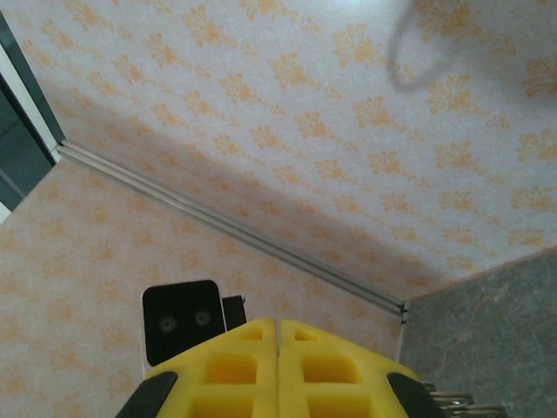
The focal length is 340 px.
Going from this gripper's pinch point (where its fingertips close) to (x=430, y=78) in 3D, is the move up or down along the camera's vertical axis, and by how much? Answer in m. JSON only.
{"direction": "up", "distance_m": 0.176}

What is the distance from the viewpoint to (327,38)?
0.383 m

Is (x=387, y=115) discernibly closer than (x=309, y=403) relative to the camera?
No

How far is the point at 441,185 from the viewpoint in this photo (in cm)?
50.1

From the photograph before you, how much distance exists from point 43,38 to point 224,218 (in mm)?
496

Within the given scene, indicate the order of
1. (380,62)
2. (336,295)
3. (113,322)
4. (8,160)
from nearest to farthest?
(380,62) → (113,322) → (336,295) → (8,160)

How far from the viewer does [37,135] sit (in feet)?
7.357

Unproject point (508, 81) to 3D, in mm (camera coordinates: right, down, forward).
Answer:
(234, -128, 347)

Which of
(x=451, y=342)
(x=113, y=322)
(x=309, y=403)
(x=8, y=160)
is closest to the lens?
(x=309, y=403)

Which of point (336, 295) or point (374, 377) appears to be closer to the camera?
point (374, 377)

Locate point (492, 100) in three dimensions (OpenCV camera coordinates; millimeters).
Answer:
(230, -116, 370)

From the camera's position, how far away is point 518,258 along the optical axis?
56.1 centimetres

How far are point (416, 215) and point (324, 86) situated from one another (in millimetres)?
282

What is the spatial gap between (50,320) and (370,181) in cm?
69.2

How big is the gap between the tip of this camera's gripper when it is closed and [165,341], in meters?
0.109

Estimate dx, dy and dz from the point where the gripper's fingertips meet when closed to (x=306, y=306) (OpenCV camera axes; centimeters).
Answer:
(6.1, 21.3, 74.4)

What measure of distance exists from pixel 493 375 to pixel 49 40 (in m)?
0.882

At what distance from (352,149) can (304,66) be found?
146mm

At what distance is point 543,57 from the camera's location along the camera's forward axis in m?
0.318

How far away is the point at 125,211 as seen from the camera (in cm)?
82.7

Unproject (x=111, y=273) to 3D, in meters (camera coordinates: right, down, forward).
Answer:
(-0.382, 0.152, 0.759)

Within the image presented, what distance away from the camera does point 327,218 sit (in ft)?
2.263

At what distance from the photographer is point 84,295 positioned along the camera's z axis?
728 mm

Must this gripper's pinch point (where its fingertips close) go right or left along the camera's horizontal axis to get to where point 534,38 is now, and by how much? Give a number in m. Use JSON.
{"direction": "right", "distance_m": 0.231}

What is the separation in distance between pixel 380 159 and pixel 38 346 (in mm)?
737

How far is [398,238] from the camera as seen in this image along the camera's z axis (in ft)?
2.144
